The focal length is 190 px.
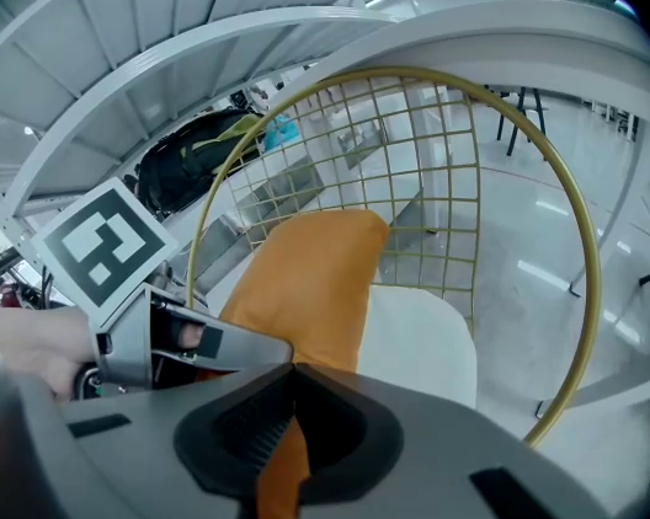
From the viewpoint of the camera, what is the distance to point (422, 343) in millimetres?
203

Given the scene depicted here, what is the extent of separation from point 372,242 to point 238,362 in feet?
0.54

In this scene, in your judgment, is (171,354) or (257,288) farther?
(257,288)

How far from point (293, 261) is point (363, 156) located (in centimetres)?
155.9

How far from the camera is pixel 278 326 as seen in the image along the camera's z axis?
0.466 ft

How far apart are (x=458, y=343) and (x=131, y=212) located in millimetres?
315

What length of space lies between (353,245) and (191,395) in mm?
169

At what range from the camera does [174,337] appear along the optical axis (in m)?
0.09

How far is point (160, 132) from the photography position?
57.1 centimetres

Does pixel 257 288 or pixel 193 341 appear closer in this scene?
pixel 193 341

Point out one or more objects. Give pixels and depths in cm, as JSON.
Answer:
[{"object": "seat", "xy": [422, 335], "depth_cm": 21.1}, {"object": "cushion", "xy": [313, 287], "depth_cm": 15.5}]

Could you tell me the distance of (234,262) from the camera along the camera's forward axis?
1059 mm

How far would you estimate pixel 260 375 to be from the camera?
0.263ft

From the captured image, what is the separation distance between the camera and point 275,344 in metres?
0.12

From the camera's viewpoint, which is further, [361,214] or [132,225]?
[361,214]

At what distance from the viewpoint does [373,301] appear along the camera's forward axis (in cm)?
27.3

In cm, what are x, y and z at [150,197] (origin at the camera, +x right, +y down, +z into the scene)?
(-53.4, -21.1, 42.4)

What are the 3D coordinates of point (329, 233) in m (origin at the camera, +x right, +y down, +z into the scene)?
(0.005, -0.027, 0.188)
